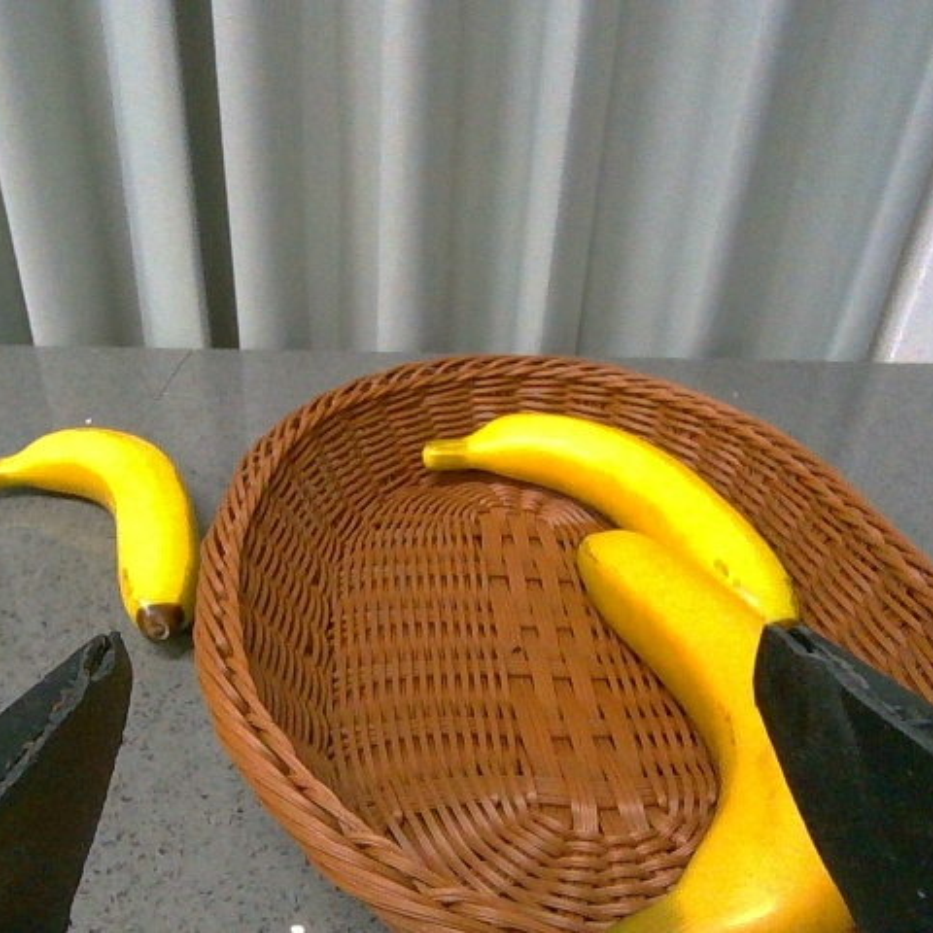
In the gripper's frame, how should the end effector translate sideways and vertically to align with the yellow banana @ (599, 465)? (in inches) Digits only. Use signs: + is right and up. 4.3, -4.6
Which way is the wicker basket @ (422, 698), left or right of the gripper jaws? right
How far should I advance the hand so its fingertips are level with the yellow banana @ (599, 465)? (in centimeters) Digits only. 25.6
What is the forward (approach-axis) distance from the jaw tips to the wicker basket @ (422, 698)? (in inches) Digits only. 5.2
